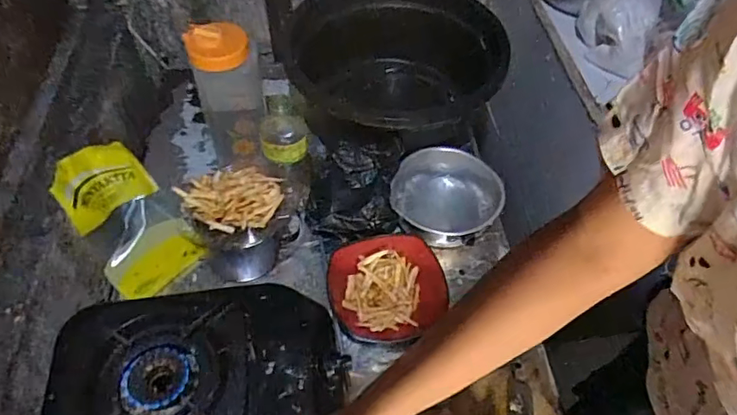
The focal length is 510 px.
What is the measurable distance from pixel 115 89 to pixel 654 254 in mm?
981

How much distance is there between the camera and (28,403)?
64.9 centimetres

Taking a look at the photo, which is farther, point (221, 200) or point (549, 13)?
point (549, 13)

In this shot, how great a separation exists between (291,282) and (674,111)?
68.4 cm

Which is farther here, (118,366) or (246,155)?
(246,155)

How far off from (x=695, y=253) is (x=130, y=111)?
39.13 inches

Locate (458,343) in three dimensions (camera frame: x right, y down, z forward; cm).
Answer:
(7.1, 10.7, 40.4)

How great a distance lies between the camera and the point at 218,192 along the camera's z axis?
795mm

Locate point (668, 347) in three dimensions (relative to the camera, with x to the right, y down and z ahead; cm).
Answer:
(26.8, 12.5, 45.9)

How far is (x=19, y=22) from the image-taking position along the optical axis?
0.83m

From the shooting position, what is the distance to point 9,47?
0.80 metres

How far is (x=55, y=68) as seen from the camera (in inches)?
35.10

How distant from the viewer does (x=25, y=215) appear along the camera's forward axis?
2.496ft

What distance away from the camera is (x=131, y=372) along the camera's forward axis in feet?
2.13

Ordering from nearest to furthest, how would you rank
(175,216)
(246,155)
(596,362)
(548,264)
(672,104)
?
(672,104) < (548,264) < (596,362) < (175,216) < (246,155)

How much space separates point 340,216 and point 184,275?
0.28 meters

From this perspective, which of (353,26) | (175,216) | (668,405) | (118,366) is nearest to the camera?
(668,405)

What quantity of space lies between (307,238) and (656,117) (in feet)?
2.23

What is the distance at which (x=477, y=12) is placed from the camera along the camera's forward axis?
3.691 feet

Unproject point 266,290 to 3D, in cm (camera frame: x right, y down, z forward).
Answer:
(-14.4, 11.9, 72.9)

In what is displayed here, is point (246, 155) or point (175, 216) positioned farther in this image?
point (246, 155)

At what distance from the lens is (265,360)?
665 mm

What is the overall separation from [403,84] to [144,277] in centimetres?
68.7
